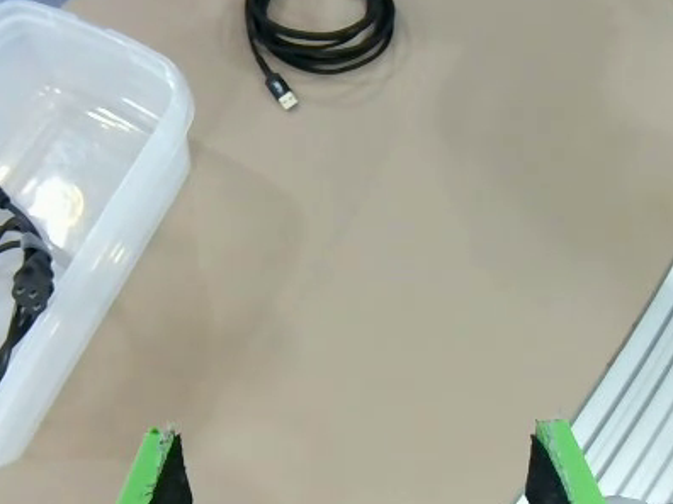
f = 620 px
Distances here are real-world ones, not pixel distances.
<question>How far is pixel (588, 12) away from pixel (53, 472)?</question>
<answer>63.6 cm.</answer>
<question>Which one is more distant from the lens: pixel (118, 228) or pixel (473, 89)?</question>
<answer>Pixel (473, 89).</answer>
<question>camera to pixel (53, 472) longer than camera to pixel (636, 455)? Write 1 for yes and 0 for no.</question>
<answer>0</answer>
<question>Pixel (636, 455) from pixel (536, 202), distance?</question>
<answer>30.6 cm.</answer>
